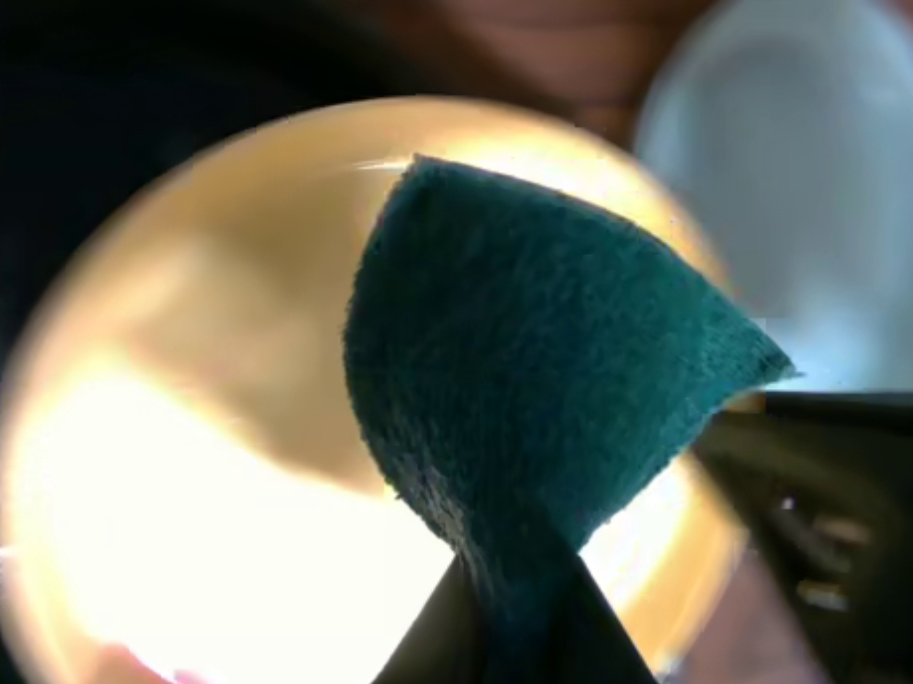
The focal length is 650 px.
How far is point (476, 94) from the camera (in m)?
0.190
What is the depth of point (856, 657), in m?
0.137
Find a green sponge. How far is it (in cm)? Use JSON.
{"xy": [547, 350], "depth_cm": 8.3}
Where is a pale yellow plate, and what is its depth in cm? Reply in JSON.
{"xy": [207, 533], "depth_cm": 16.5}
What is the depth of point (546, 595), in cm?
7.7
